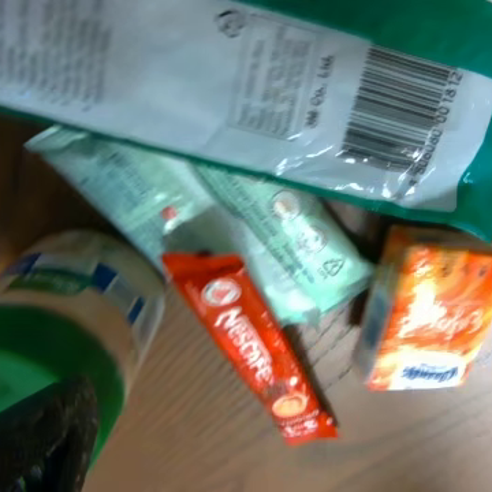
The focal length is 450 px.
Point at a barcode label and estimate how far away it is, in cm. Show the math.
Pixel: (399, 110)
Edge pixels: (385, 168), (416, 58)
Apparent size = √((416 - 385)² + (168 - 58)²) = 114 px
Real size ≈ 3.7 cm
Depth = focal length × real size / apparent size = 450 × 3.7 / 114 = 14.6 cm
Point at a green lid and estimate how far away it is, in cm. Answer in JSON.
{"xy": [4, 349], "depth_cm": 13.1}
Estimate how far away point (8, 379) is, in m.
0.132
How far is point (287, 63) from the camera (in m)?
0.144
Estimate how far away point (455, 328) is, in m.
0.192
